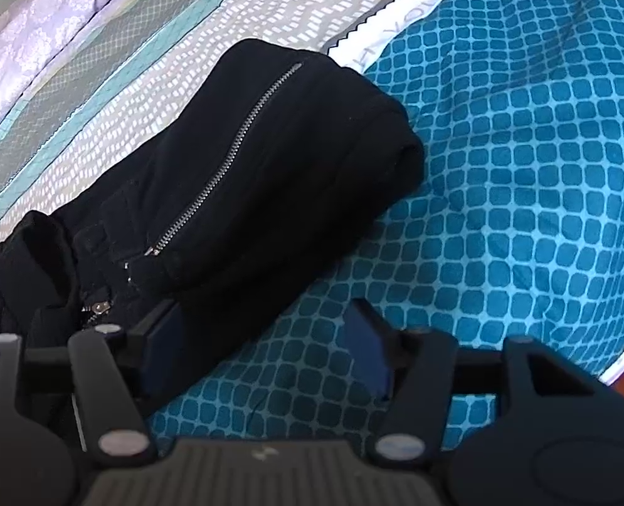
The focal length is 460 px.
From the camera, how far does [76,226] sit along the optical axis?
35.8cm

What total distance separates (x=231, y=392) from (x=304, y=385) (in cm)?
3.8

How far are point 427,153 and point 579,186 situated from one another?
3.33 inches

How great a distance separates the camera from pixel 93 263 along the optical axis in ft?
0.973

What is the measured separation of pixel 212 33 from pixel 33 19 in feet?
2.503

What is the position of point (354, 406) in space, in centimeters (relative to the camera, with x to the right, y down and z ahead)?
(1.9, 6.5, 19.0)

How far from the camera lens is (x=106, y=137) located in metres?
0.473

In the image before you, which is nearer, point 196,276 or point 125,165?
point 196,276

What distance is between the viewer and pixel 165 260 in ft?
0.761

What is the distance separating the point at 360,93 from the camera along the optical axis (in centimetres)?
23.5

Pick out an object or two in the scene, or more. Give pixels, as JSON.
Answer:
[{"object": "pants", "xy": [235, 185]}]

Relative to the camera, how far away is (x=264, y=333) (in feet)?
0.748

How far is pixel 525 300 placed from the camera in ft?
0.597

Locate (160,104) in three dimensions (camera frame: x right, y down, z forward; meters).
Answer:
(-0.155, -0.153, 0.449)

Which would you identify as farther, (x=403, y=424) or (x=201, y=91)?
(x=201, y=91)

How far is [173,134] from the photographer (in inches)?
12.14

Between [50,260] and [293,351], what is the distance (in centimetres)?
21.4

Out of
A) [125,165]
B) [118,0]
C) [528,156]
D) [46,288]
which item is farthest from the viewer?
[118,0]
